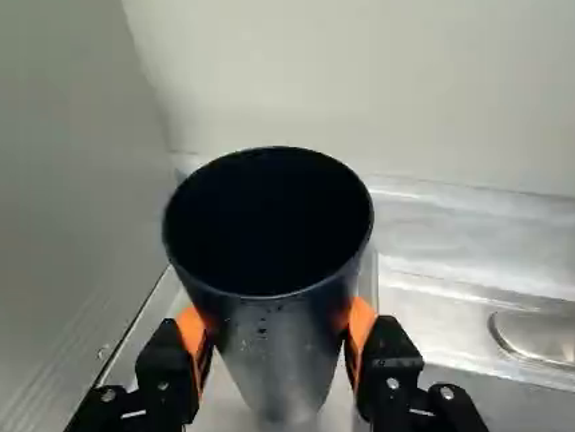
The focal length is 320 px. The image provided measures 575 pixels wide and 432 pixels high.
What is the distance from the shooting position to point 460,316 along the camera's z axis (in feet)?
1.117

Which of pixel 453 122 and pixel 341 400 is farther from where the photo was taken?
pixel 453 122

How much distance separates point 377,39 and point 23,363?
361 mm

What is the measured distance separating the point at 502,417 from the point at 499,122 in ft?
0.880

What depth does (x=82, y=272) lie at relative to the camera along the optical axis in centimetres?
23.5

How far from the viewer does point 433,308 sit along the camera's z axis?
1.141 ft

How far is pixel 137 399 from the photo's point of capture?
11.3 cm

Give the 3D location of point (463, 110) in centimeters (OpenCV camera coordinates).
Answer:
(16.0, -9.5, 30.9)

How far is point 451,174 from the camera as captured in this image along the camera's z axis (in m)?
0.349

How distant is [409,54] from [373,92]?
0.042 meters

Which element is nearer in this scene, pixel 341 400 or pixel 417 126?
pixel 341 400

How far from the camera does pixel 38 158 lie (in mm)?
193

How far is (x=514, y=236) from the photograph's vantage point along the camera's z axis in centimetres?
34.8

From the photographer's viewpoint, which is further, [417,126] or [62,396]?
[417,126]

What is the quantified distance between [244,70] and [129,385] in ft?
1.057

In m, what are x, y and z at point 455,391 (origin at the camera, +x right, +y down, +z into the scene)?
(0.063, 0.066, 0.117)

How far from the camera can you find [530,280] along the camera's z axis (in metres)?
0.368
